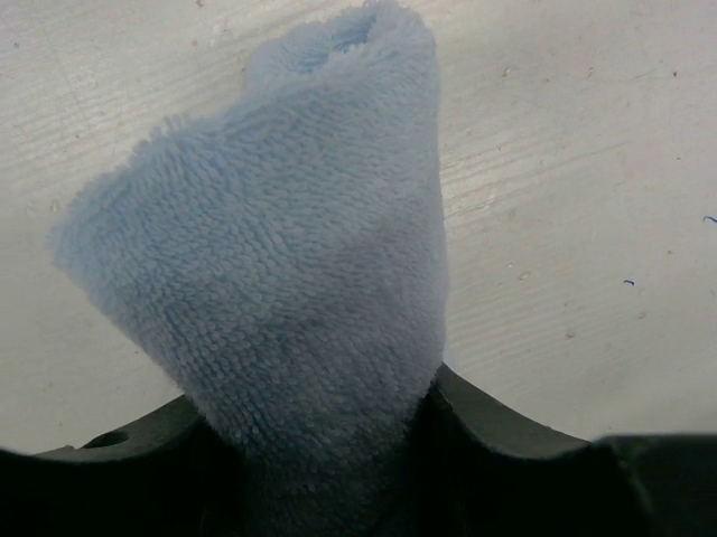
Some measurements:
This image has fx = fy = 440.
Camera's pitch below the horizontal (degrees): 70
